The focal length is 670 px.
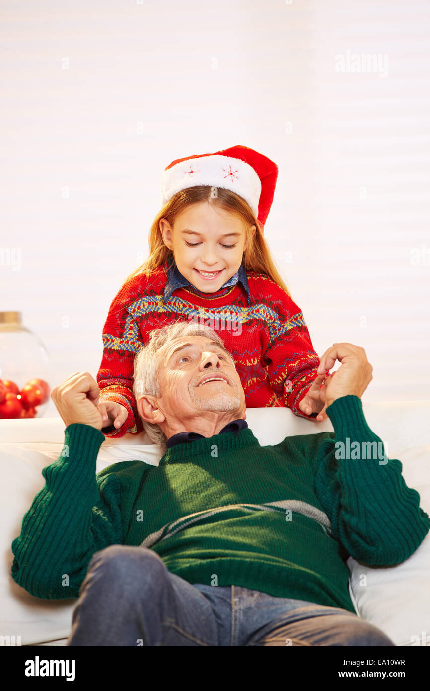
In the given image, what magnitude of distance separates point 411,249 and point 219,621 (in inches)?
104

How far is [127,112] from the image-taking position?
3.32m

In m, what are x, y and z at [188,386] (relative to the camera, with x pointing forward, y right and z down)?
(1.59, -0.06, 0.10)

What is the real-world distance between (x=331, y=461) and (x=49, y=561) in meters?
0.61

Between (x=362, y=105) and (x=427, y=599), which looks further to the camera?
(x=362, y=105)

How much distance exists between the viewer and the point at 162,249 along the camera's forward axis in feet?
6.90

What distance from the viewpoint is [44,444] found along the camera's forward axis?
174 cm

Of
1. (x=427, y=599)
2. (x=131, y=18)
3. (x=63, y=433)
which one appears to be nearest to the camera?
(x=427, y=599)

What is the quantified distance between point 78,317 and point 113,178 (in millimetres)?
715

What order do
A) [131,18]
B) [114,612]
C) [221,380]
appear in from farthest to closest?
[131,18] → [221,380] → [114,612]

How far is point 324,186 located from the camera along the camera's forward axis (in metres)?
3.35

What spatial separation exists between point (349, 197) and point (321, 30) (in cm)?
85

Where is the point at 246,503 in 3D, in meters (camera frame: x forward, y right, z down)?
(1.30, 0.06, 0.31)

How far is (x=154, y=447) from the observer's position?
1.75 meters

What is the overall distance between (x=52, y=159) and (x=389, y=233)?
1730 mm

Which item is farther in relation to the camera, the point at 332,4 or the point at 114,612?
the point at 332,4

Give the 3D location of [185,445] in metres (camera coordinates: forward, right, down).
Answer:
(1.50, -0.07, 0.23)

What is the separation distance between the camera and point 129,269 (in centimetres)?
330

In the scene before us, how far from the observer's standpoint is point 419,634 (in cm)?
124

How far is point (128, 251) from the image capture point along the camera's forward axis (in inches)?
130

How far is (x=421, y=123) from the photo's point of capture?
337 cm

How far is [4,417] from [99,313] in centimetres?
100

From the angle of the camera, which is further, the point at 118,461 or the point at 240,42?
the point at 240,42
